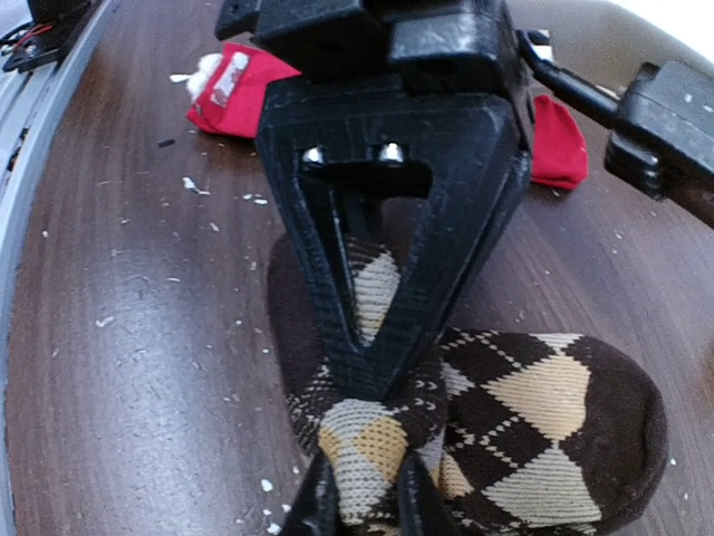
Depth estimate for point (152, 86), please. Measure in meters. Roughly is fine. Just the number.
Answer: 0.20
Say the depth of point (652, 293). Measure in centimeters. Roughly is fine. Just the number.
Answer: 17
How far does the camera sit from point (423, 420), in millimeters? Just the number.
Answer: 86
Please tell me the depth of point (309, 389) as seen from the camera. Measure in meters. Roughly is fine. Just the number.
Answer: 0.10
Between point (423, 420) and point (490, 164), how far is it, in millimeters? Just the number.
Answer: 61
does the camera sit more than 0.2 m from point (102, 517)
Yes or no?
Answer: No.
